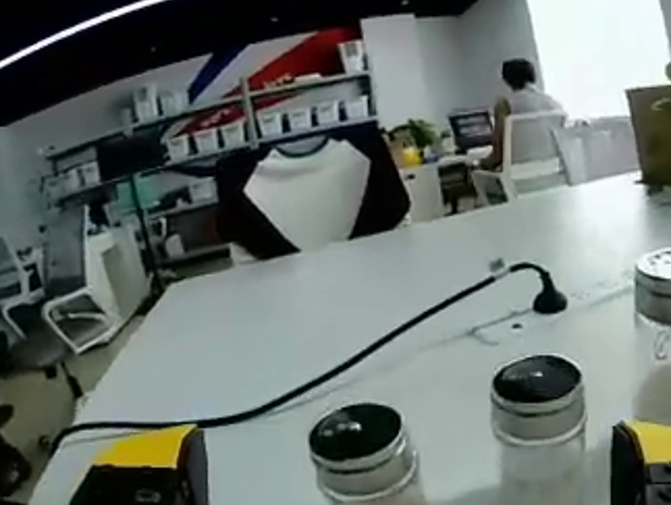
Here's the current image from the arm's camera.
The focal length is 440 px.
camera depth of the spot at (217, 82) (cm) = 467
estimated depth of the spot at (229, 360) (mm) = 484
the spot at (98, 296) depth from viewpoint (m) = 2.86
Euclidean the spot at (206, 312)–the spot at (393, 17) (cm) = 481
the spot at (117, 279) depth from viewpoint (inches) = 127
